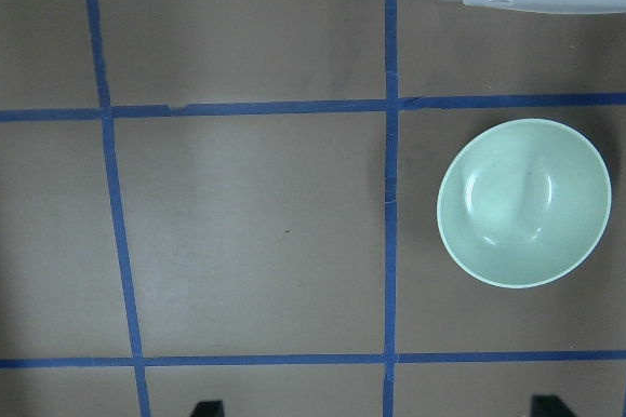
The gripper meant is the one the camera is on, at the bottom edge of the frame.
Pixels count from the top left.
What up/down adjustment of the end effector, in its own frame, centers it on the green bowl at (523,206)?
1.8 in up

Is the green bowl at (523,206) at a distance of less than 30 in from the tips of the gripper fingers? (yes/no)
yes

